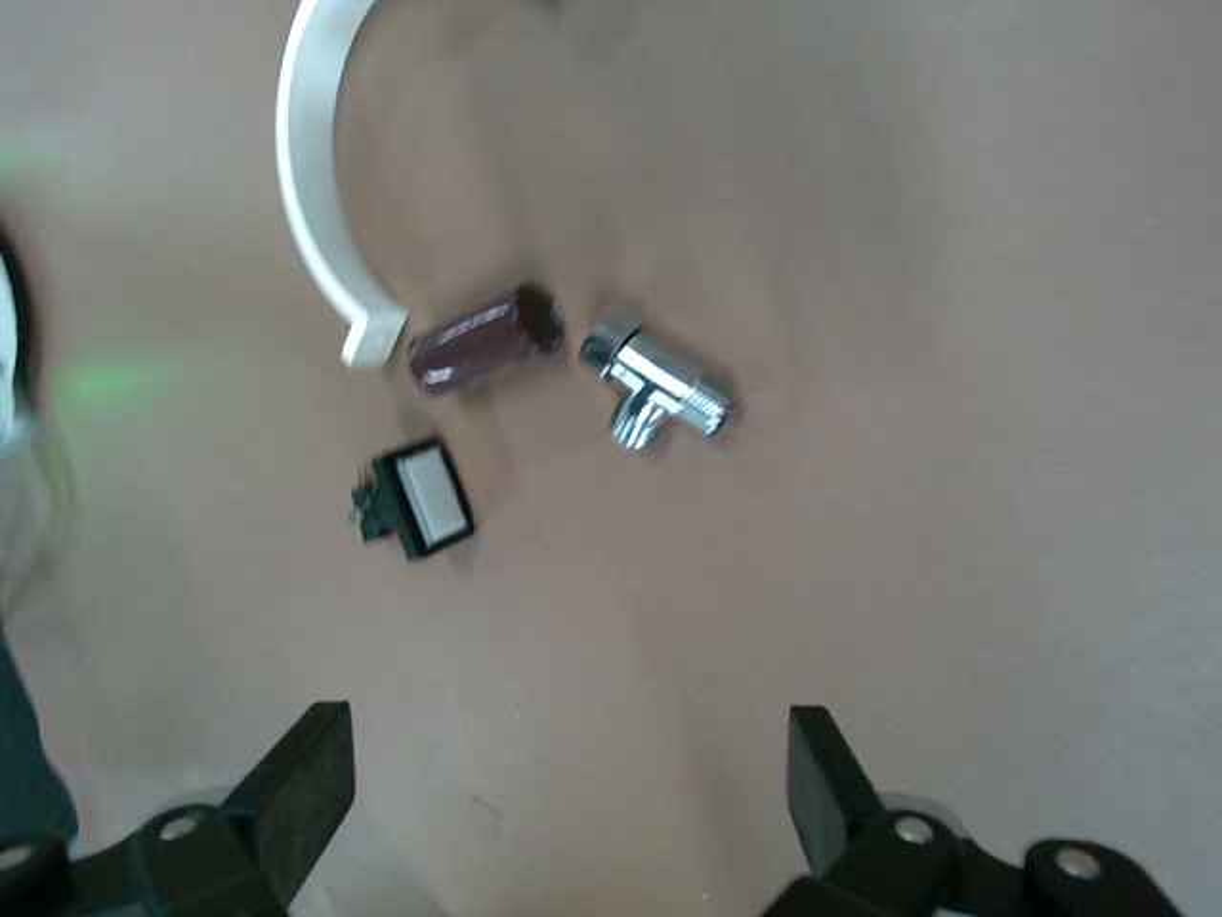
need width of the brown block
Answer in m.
0.024 meters
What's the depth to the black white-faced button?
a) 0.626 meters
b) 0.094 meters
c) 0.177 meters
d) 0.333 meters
d)
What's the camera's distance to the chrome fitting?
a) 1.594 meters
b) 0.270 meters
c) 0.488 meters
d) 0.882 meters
b)
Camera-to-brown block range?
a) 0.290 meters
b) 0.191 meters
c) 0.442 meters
a)
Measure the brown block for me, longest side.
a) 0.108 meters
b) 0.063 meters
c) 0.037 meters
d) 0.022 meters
b)
